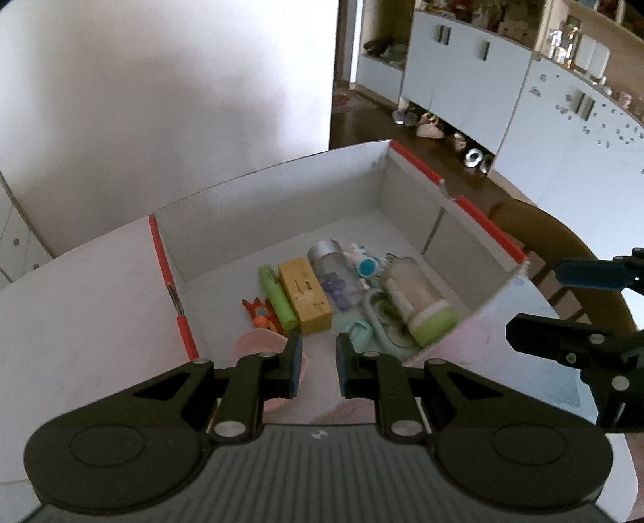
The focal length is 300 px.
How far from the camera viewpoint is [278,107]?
1035 mm

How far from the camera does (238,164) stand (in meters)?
1.139

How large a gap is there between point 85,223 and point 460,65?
2343 millimetres

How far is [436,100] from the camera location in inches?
75.70

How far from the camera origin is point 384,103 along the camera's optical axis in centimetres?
242.0

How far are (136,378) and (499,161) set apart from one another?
7.192 feet

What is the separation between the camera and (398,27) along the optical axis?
2.094 meters

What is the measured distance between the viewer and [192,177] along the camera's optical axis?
41.76 inches

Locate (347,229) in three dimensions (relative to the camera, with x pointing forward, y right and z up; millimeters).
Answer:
(384, 37, 48)

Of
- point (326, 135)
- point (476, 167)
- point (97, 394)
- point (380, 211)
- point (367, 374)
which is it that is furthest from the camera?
point (476, 167)

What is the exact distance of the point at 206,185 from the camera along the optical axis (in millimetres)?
1125

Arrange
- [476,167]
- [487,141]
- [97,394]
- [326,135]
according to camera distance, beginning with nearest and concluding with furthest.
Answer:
[97,394] < [326,135] < [487,141] < [476,167]

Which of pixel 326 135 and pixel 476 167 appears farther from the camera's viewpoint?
pixel 476 167

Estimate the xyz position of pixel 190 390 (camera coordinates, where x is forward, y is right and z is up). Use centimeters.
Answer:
(7.4, -3.6, -3.4)

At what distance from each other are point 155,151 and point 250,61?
0.454 metres

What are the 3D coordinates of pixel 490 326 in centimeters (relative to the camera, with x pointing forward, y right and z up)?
(30.9, 20.2, -7.0)

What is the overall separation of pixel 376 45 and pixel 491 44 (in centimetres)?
127.3

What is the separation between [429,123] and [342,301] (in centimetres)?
225.2

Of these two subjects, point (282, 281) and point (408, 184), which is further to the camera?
point (408, 184)

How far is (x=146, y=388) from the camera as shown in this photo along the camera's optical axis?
0.234ft

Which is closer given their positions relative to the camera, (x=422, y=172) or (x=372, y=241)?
(x=422, y=172)

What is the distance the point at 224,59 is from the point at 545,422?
1.092 m

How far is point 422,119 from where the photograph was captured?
2.118 meters
